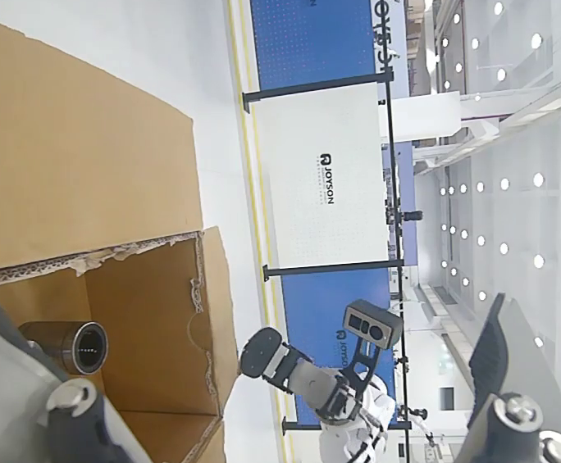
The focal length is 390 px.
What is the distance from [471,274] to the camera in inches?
271.79

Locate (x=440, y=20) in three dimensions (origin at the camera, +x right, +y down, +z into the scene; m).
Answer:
(2.708, -3.589, 6.876)

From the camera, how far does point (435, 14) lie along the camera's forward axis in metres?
6.904

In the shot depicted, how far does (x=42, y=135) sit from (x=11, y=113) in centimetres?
2.0

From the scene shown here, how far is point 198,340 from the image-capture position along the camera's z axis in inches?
17.69

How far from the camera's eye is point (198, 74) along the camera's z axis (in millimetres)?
2429

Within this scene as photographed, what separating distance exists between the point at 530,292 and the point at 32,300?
6.812 m

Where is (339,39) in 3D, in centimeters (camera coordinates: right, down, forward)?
(42.5, -137.5, 297.1)

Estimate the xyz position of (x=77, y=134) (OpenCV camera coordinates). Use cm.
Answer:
(-11.6, -5.5, 23.9)

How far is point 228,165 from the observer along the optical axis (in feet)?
9.159

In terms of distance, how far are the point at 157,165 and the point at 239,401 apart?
264.0 centimetres

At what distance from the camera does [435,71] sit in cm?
698.4

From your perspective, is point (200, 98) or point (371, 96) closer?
point (200, 98)

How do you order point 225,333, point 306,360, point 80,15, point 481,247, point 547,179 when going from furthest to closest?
point 481,247
point 547,179
point 80,15
point 225,333
point 306,360

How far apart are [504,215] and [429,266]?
5.086 ft

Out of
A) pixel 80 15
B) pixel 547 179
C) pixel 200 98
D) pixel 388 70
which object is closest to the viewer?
pixel 80 15

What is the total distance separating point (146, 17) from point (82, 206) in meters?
1.992

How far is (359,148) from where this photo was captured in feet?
9.838

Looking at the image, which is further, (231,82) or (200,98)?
(231,82)

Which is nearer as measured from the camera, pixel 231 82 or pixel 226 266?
pixel 226 266

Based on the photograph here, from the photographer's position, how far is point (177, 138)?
369 millimetres

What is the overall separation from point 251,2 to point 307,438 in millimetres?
3648

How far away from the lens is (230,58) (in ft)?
9.902
